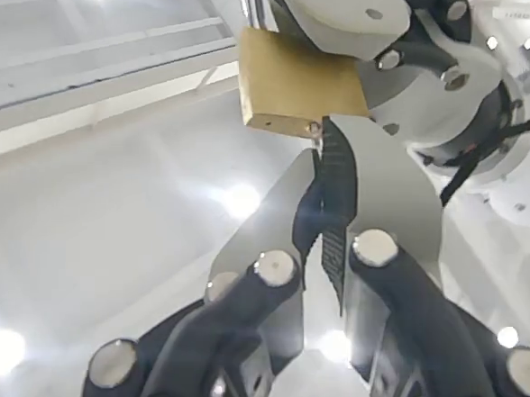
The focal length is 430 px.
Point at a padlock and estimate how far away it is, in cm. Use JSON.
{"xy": [297, 86], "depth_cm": 13.1}
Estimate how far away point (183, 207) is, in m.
3.396
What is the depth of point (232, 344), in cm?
7.4
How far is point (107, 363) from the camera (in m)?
0.071
